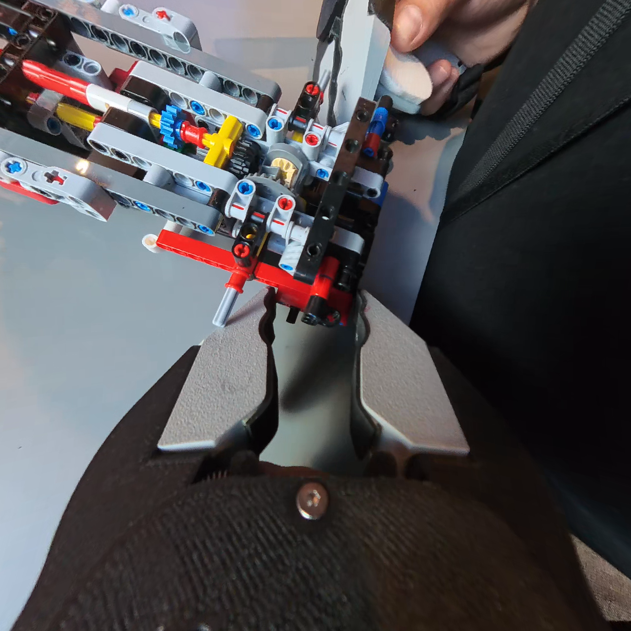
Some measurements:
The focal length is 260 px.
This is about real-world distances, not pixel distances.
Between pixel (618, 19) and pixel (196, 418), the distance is 17.7 centimetres.
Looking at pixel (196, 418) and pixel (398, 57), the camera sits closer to pixel (196, 418).
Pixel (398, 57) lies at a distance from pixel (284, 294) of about 15.7 centimetres.
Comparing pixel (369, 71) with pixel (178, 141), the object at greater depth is pixel (369, 71).
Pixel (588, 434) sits 9.4 centimetres from the camera.
